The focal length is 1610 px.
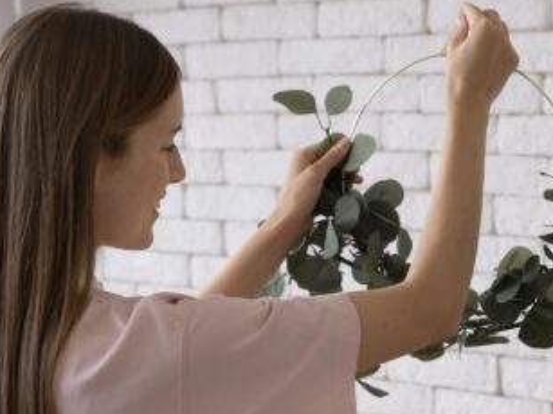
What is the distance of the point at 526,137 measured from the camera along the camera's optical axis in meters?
2.40

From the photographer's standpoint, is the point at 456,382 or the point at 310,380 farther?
the point at 456,382

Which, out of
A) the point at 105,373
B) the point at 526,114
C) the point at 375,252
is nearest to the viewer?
the point at 105,373

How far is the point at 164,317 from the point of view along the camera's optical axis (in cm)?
153

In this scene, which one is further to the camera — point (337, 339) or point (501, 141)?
point (501, 141)

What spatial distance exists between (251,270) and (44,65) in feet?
1.31

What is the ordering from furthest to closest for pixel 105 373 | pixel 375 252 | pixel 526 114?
pixel 526 114 > pixel 375 252 > pixel 105 373

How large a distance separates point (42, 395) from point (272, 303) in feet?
0.77

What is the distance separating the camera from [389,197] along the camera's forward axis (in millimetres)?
1803

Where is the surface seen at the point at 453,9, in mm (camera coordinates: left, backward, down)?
(-271, -2473, -302)

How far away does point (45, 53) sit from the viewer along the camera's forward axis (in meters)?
1.57

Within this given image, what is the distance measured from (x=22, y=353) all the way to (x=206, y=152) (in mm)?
1329

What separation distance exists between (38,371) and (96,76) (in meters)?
0.29

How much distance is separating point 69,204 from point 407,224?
3.61 ft

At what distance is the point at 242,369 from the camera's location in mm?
1514

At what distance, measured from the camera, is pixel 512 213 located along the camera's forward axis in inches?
96.2

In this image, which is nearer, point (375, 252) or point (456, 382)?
point (375, 252)

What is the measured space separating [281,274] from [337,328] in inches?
18.5

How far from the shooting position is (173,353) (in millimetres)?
1510

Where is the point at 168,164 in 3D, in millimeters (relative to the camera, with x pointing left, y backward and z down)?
(109, -1636, -43)

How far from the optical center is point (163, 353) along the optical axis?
151 cm

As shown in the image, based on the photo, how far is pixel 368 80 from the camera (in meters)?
2.59

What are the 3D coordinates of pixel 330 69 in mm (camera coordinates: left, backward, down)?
(-89, -2647, -226)
